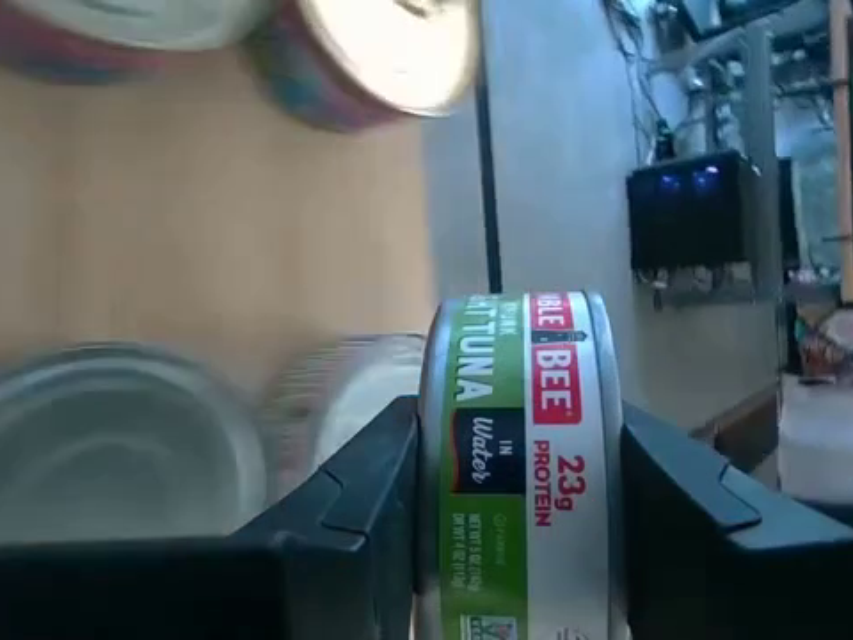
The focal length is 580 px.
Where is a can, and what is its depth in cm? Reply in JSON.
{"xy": [368, 61], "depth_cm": 19.0}
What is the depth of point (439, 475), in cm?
8.4
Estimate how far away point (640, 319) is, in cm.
276.2
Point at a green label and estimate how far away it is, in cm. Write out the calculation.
Position in the image: (482, 553)
Edge pixels: (441, 467), (525, 467)
Span in the image = 525 - 441 = 84 px
Physical span ≈ 1.2 cm
Distance = focal length × physical span / span in the image = 580 × 1.2 / 84 = 8.3 cm
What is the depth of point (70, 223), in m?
0.16
